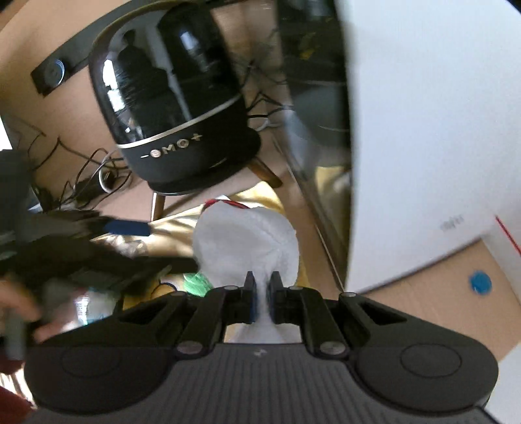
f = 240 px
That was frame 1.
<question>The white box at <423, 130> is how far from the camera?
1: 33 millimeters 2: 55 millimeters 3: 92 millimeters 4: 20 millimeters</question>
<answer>3</answer>
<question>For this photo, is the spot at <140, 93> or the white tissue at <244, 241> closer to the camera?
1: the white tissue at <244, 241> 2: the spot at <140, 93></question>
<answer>1</answer>
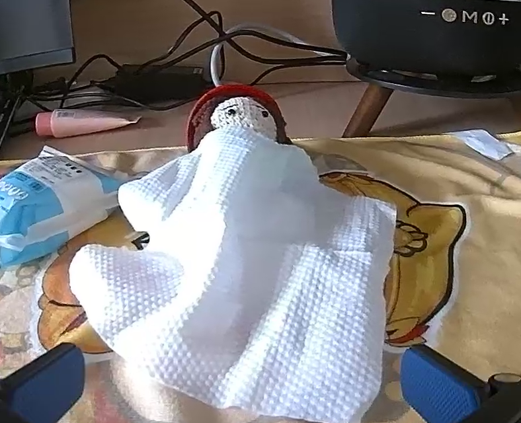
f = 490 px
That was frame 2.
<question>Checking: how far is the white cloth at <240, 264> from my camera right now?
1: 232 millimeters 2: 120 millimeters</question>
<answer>1</answer>
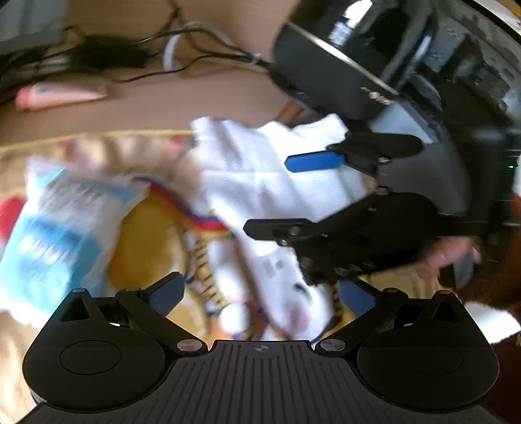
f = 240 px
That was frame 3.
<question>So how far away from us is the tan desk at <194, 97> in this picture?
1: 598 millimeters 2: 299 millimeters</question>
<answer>2</answer>
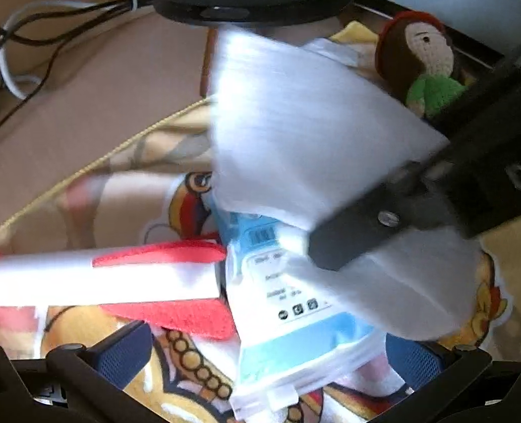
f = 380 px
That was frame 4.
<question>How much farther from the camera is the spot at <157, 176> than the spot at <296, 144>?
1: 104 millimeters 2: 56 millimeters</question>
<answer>1</answer>
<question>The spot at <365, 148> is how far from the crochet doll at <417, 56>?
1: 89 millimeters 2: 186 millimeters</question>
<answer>2</answer>
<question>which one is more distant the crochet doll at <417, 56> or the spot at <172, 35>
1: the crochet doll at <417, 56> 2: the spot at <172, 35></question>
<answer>2</answer>
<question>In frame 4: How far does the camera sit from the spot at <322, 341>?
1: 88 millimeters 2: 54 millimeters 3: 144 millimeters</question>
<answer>3</answer>
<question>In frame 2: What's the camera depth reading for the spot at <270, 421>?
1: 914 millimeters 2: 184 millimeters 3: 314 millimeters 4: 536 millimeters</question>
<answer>2</answer>
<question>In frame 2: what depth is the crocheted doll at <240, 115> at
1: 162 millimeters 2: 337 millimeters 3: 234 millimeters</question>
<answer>2</answer>
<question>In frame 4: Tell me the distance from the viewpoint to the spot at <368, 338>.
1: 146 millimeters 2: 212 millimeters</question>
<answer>1</answer>
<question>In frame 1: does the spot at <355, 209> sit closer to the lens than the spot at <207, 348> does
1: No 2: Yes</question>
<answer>1</answer>
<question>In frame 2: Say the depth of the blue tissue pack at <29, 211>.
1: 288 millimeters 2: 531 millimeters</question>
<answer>1</answer>
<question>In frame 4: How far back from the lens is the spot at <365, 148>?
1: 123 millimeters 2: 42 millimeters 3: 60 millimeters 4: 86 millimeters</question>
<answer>1</answer>
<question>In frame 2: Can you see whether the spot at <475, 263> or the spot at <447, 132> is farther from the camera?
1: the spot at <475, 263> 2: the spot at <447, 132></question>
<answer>2</answer>
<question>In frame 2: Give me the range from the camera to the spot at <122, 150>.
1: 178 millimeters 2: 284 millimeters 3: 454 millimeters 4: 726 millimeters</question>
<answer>3</answer>
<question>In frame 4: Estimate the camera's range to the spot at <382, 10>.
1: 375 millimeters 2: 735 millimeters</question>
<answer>1</answer>
